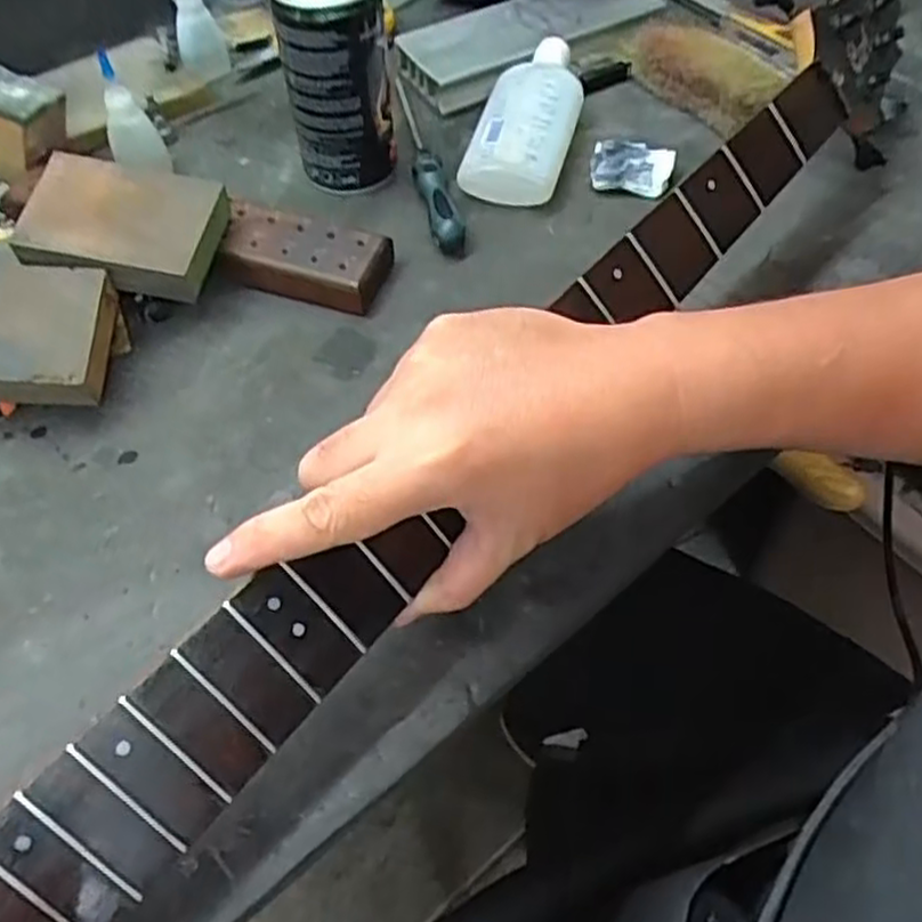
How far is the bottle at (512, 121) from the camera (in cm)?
55.2
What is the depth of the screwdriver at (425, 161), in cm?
55.3
